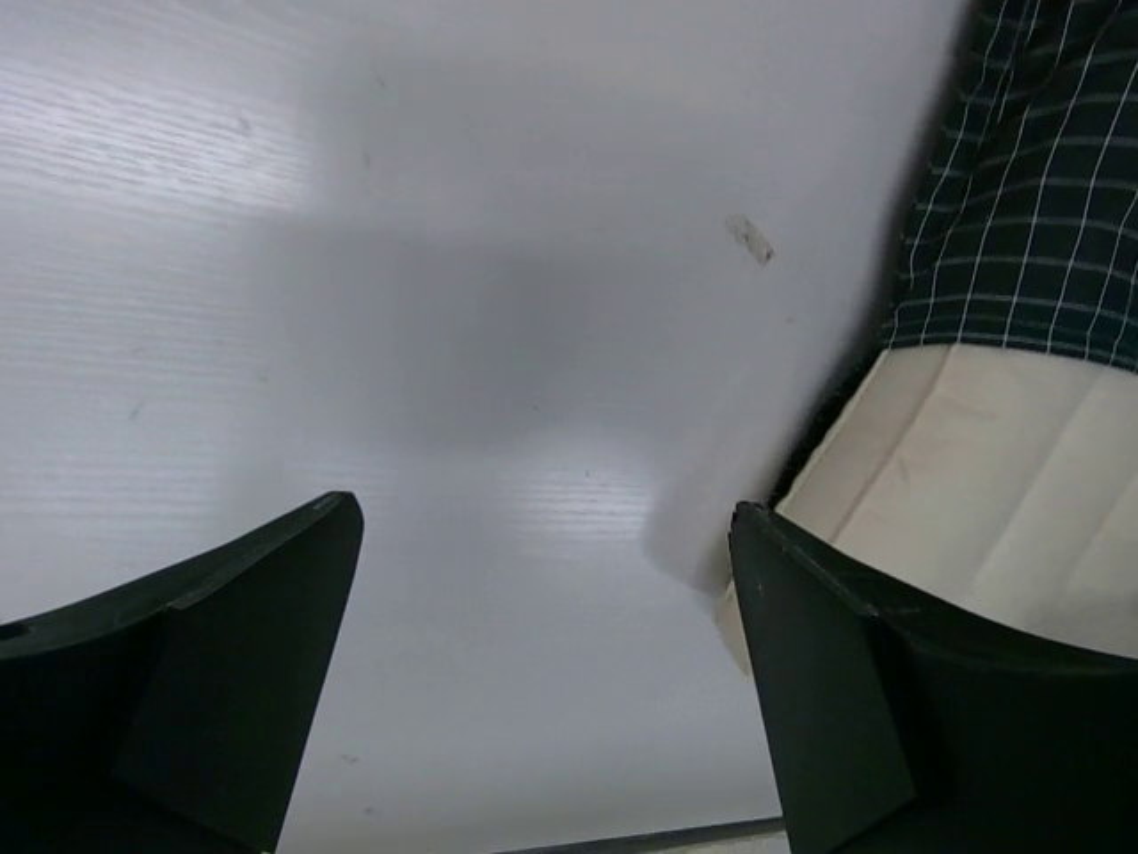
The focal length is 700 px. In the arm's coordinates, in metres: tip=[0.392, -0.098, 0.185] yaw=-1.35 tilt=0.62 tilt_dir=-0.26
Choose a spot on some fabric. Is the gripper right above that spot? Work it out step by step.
Fabric: at (1021, 223)
Where the gripper would land: (432, 347)
Gap right in the image ≈ 0.236 m
Gap up in the image ≈ 0.053 m
Image right, in the arm's axes = (cos(yaw), sin(yaw)) = (cos(-1.35), sin(-1.35)) = (0.219, -0.976)
Image up, in the arm's axes = (-sin(yaw), cos(yaw)) = (0.976, 0.219)
Move = gap right * image right + gap up * image up = 0.236 * (0.219, -0.976) + 0.053 * (0.976, 0.219) = (0.103, -0.219) m
New position = tip + move = (0.392, -0.098) + (0.103, -0.219) = (0.495, -0.317) m
Length of the move = sqrt(0.103^2 + (-0.219)^2) = 0.242 m
Lined up (within 0.02 m)? 0.242 >= 0.02, so no
